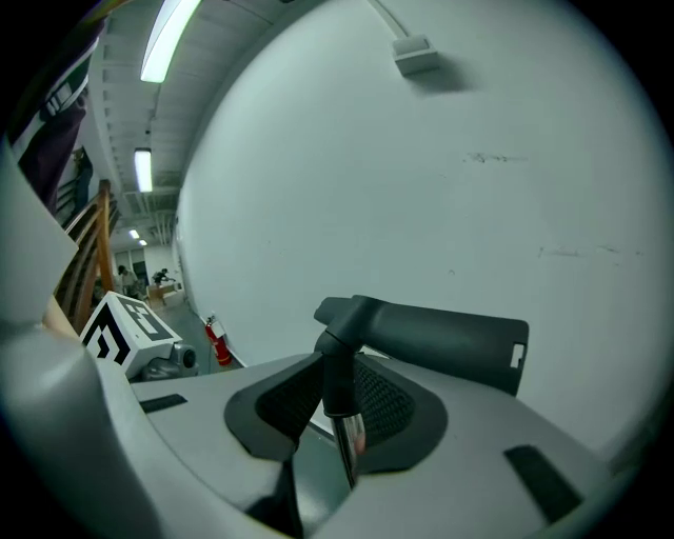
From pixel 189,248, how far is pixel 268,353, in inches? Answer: Straight line: 65.5 in.
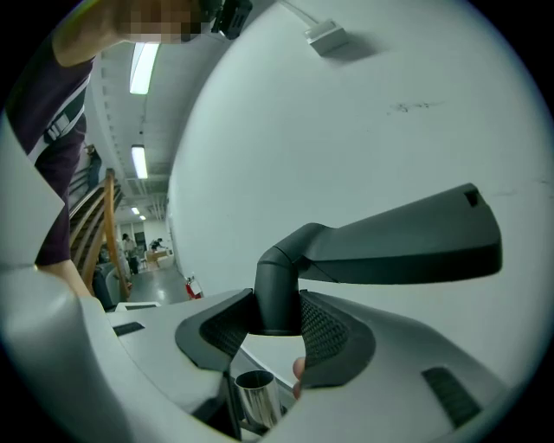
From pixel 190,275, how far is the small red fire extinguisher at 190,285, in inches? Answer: Straight line: 7.3 in.
